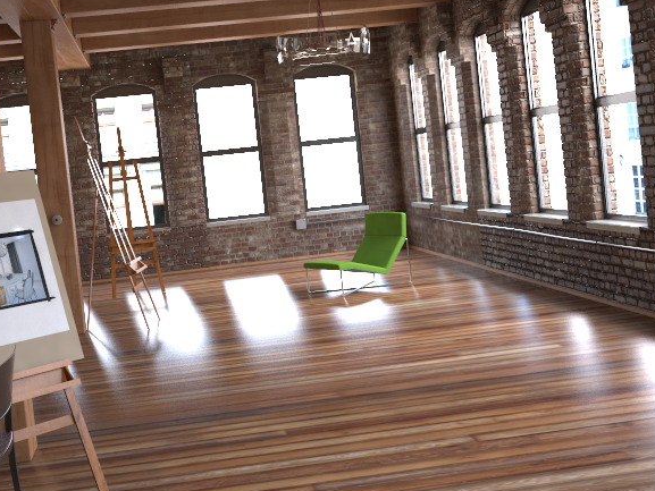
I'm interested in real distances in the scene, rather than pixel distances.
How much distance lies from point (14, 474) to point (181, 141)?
11599 mm

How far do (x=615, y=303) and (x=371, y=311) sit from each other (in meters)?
2.19

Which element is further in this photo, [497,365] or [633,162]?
[633,162]

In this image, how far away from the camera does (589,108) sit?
8802 mm

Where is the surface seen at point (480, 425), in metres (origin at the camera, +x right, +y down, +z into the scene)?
(0.79, 0.94, 5.35)

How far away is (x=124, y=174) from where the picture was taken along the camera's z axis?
41.7ft

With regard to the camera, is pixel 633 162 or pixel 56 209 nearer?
pixel 633 162

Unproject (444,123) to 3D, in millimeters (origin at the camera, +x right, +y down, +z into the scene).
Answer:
(1513, -1597, 13129)

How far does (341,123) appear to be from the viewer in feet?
49.6

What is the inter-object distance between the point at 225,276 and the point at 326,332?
17.5 ft

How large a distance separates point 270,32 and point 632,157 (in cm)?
586

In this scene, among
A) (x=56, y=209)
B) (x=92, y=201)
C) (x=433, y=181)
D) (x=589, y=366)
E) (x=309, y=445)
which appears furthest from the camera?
(x=92, y=201)

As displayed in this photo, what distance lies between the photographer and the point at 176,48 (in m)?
14.4

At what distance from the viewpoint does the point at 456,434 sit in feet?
17.1

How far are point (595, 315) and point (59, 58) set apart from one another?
765cm

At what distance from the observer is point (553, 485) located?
14.3 ft

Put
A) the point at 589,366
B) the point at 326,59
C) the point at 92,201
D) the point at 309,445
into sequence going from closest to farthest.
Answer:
the point at 309,445
the point at 589,366
the point at 326,59
the point at 92,201

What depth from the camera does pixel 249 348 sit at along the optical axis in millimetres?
8144

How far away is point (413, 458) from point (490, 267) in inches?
270

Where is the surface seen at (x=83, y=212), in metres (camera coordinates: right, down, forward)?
(-3.54, -0.48, 14.37)

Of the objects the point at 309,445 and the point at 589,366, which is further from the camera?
the point at 589,366

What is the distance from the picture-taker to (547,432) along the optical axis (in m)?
5.13

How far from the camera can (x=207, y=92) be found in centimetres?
1474
